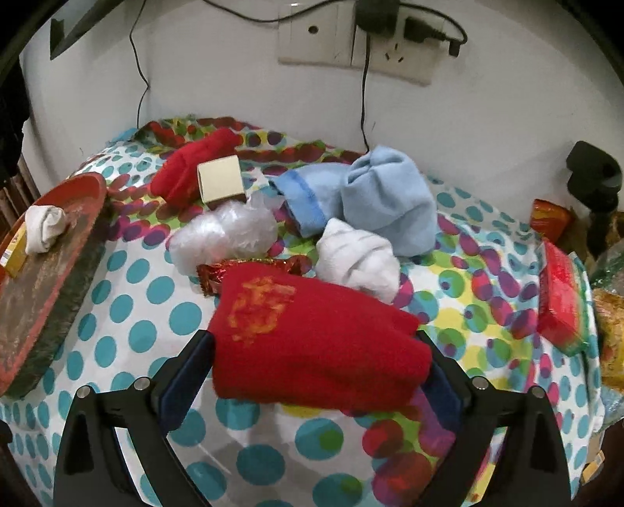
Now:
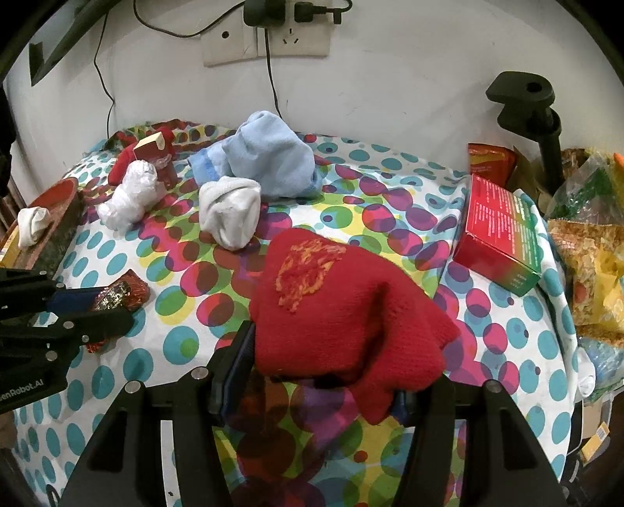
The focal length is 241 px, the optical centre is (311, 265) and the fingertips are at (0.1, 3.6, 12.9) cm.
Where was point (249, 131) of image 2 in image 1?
[391, 179]
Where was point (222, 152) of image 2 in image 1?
[332, 187]
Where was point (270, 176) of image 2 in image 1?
[397, 232]
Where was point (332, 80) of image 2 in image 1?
[428, 113]
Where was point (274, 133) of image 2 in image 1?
[414, 187]
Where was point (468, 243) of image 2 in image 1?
[548, 317]
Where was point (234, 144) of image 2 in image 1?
[364, 187]
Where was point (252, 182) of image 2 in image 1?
[385, 241]
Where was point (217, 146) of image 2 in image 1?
[317, 175]
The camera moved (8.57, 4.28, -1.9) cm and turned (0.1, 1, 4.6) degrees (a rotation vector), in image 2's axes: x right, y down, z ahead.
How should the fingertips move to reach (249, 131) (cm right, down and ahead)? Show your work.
Match in image 1: (391, 179)
Lens distortion: too large to triangulate
Depth by eye: about 15.3 cm
Right of the camera: about -4.6 cm
Down from the camera: about -9.9 cm
Offset = (right, down, depth) - fingertips = (-4.6, -9.9, 15.3) - (0.1, 3.6, 12.9) = (-4.7, -13.5, 2.4) cm
Between the fingers? no
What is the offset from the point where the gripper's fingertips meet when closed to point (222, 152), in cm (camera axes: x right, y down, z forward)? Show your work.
Match in image 1: (332, 187)
Lens distortion: too large to triangulate
Depth by eye: about 18.8 cm
Right of the camera: about -8.0 cm
Down from the camera: about -10.1 cm
Offset = (right, down, depth) - fingertips = (-8.0, -10.1, 18.8) - (0.1, 3.6, 12.9) = (-8.1, -13.7, 5.9) cm
Between the fingers? no
